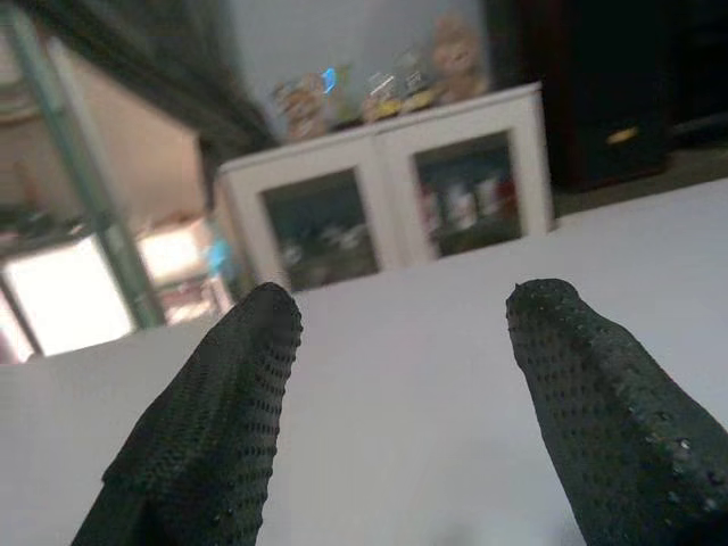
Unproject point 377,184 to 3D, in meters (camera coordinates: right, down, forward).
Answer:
(0.015, -0.202, 1.034)

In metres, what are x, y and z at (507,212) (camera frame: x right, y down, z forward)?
(0.326, -0.151, 1.101)

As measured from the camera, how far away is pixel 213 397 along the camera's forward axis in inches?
2.55

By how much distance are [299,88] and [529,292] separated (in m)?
1.173

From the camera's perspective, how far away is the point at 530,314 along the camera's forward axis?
0.093 metres

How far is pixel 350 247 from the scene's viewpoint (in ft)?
3.623

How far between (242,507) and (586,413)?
0.054m

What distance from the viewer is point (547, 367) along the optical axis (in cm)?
8.7

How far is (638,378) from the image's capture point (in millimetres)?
65

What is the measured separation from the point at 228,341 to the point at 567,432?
0.195ft

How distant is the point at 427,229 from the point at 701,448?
3.412 feet

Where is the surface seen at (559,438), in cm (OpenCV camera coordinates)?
(3.4, 2.9, 8.3)

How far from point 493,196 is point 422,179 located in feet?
0.606

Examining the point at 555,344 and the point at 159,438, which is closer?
the point at 159,438

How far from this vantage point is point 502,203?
1106 millimetres

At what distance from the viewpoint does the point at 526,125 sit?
1.006 m

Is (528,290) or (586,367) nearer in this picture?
(586,367)

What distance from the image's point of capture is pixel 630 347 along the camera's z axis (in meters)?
0.070

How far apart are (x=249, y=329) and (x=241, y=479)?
0.079 feet

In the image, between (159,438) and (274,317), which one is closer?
(159,438)

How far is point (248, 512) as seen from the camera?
0.070 metres
